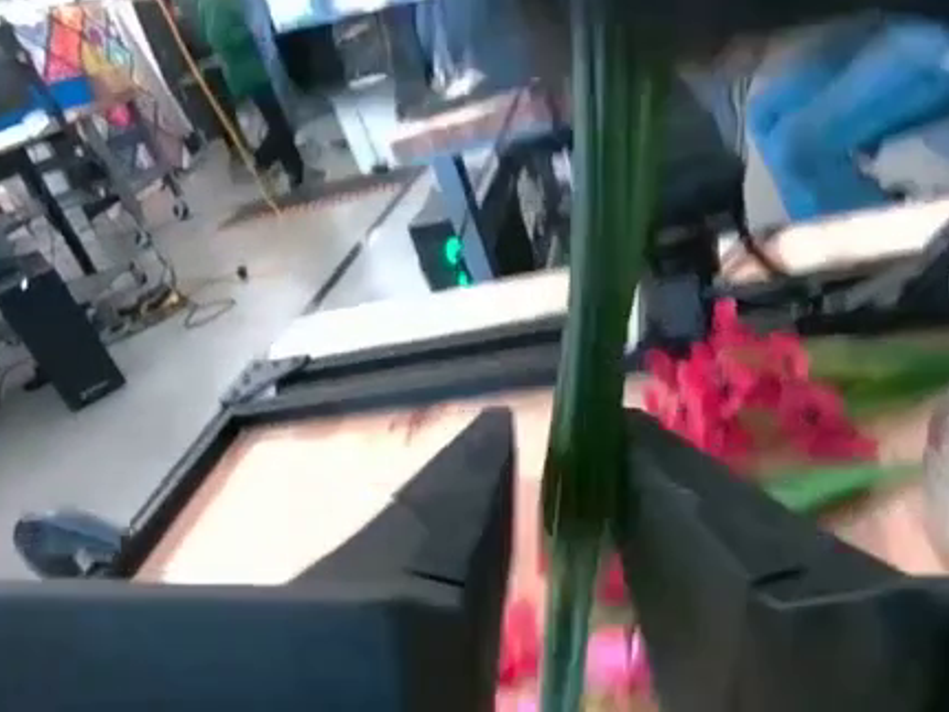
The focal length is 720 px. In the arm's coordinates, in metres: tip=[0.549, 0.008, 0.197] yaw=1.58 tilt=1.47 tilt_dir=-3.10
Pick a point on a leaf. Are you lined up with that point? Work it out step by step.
Leaf: at (811, 490)
Where the gripper would land, going straight down: below the image
Error right in the image ≈ 0.081 m
Error up in the image ≈ 0.182 m
Image right, in the arm's axes = (cos(yaw), sin(yaw)) = (cos(1.58), sin(1.58)) = (-0.009, 1.000)
Image up, in the arm's axes = (-sin(yaw), cos(yaw)) = (-1.000, -0.009)
Move = error right · image right + error up · image up = 0.081 · (-0.009, 1.000) + 0.182 · (-1.000, -0.009) = (-0.183, 0.079) m
Goal = tip + move = (0.549, 0.008) + (-0.183, 0.079) = (0.366, 0.087) m
Distance to move = √((-0.183)² + 0.079²) = 0.199 m
Lined up (within 0.02 m)? 0.199 ≥ 0.02, so no
